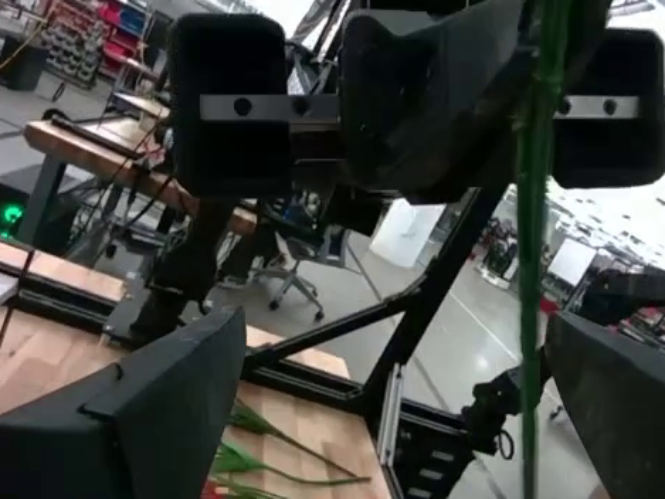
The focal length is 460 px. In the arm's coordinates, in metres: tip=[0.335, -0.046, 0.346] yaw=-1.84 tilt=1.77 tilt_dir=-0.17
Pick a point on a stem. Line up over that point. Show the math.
Stem: at (538, 207)
Spot straight below the gripper: (404, 333)
Offset right in the picture ≈ 0.017 m
Offset up in the picture ≈ 0.005 m
Picture right, in the arm's axes = (cos(yaw), sin(yaw)) = (cos(-1.84), sin(-1.84)) = (-0.266, -0.964)
Picture up, in the arm's axes = (-sin(yaw), cos(yaw)) = (0.964, -0.266)
Move = offset right × picture right + offset up × picture up = 0.017 × (-0.266, -0.964) + 0.005 × (0.964, -0.266) = (0.000, -0.018) m
New position = tip + move = (0.335, -0.046) + (0.000, -0.018) = (0.335, -0.064) m
Length of the move = √(0.000² + (-0.018)²) = 0.018 m
Lined up before the move (within 0.02 m)? 0.018 < 0.02, so yes
